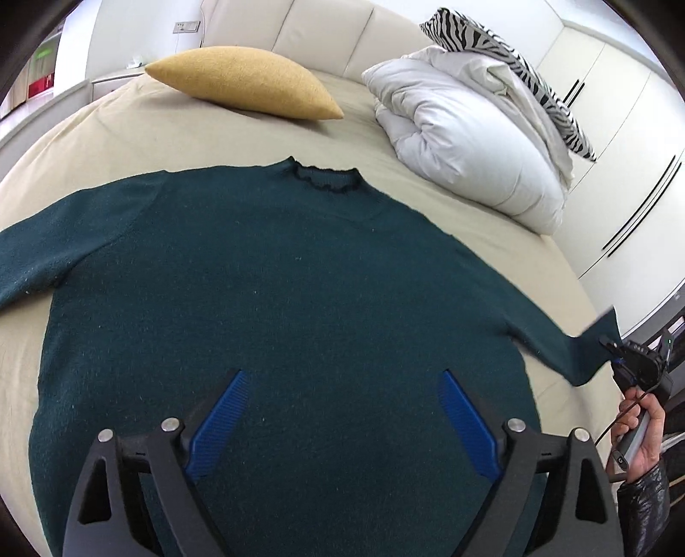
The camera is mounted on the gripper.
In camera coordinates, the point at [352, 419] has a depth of 15.9 centimeters.
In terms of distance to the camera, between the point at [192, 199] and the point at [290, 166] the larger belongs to the point at [290, 166].
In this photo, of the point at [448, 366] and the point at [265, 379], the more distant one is the point at [448, 366].
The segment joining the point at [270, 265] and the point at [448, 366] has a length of 17.6 centimeters.
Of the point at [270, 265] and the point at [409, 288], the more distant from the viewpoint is the point at [409, 288].
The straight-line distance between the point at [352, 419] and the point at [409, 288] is 14.2 centimeters.
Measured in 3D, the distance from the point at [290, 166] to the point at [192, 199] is 13.0 centimeters.
